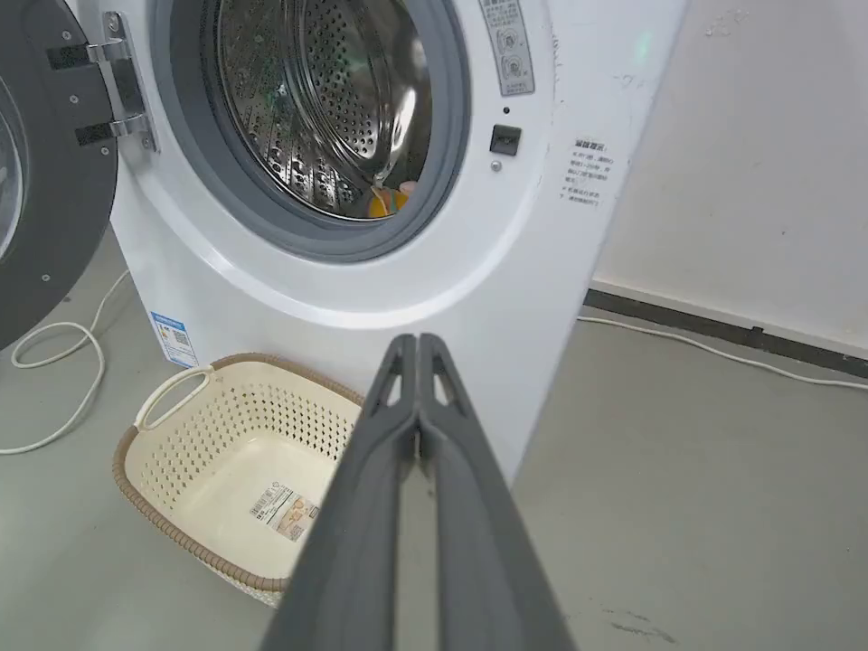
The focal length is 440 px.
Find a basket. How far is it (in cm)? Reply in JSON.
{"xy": [225, 467], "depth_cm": 64.7}
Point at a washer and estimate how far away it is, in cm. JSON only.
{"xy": [346, 159], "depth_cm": 83.9}
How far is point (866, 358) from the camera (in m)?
0.811
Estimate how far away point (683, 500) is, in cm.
64.2
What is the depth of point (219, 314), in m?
0.628
